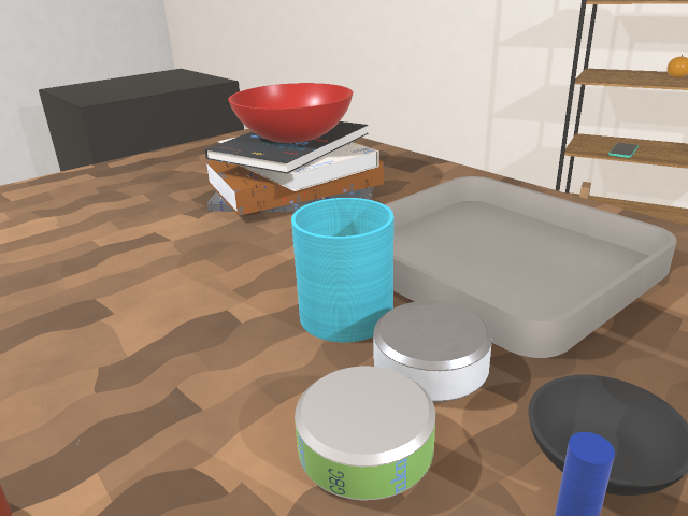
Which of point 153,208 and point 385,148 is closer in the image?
point 153,208

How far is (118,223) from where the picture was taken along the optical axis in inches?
27.67

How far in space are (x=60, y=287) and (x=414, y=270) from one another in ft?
1.132

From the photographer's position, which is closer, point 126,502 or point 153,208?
point 126,502

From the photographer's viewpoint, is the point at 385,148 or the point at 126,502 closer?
the point at 126,502

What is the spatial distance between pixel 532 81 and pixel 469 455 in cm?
262.2

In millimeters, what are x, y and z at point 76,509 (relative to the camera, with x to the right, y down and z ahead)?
(-153, 144, 331)

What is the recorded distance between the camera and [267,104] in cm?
77.8

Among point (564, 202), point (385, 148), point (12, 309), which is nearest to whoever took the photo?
point (12, 309)

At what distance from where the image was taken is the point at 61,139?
7.594 feet

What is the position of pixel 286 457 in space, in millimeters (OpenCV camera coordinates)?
(-36, 124, 359)

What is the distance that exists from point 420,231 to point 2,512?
0.458 meters

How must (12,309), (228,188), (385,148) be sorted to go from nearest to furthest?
1. (12,309)
2. (228,188)
3. (385,148)

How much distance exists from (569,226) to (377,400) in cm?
38.0

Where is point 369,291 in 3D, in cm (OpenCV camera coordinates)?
(2.0, 2.6, 44.9)

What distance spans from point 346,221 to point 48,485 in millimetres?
291

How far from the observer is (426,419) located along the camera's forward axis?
33.5cm

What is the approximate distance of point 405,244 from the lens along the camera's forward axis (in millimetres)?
614

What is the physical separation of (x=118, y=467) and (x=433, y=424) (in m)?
0.196

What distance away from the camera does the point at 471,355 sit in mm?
388

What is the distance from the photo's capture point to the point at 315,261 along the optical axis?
1.439ft

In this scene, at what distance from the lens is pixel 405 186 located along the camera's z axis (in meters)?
0.779

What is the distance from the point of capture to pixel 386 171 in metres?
0.837
